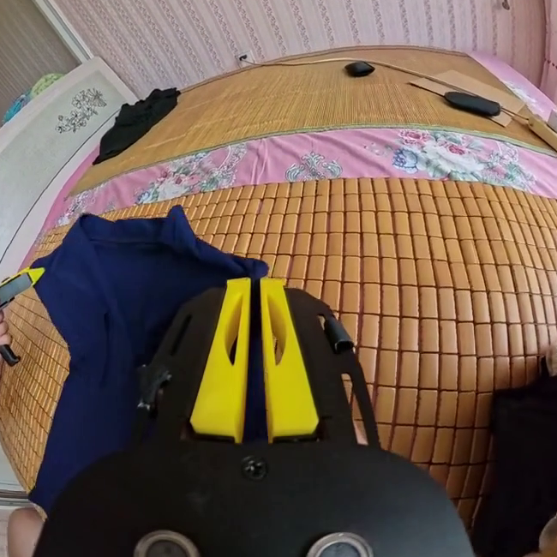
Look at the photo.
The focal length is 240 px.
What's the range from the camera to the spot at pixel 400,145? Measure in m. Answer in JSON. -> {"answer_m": 0.371}
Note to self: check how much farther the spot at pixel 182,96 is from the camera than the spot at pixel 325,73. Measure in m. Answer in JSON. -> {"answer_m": 0.307}
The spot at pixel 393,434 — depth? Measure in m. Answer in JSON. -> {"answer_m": 0.191}
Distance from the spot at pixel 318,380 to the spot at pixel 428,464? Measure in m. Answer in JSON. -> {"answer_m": 0.221}
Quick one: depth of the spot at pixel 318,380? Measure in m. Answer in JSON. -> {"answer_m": 0.071}
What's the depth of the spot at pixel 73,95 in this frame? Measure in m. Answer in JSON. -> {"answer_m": 0.737}
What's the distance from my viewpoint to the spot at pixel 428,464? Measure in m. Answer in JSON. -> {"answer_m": 0.166}
